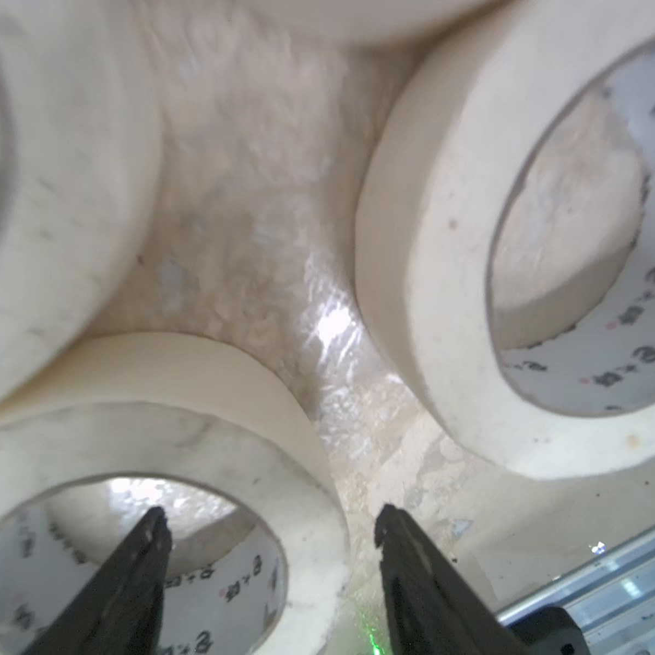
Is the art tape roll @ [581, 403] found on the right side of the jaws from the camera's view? Yes.
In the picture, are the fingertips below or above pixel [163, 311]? Below.
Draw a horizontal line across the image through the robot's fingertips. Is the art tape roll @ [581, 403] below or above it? Above.
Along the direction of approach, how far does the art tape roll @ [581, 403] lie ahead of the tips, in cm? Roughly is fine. 2
